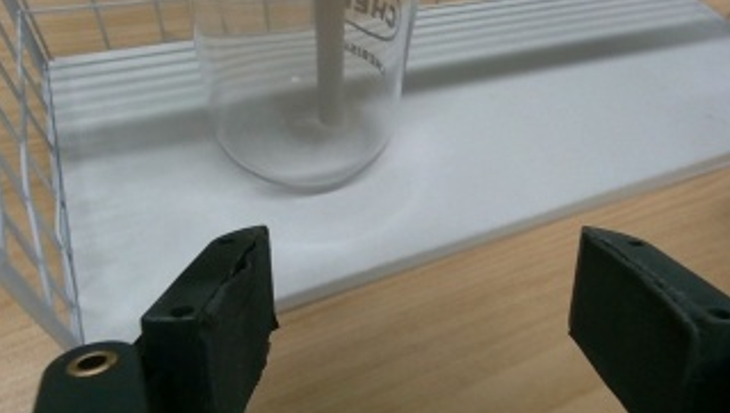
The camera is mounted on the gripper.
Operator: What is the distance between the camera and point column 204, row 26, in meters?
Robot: 0.152
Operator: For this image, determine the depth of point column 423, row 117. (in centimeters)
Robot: 22.7
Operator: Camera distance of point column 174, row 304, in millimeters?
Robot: 68
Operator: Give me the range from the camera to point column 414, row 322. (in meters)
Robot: 0.179
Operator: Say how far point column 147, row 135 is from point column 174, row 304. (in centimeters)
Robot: 15.5
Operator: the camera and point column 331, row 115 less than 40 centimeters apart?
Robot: Yes
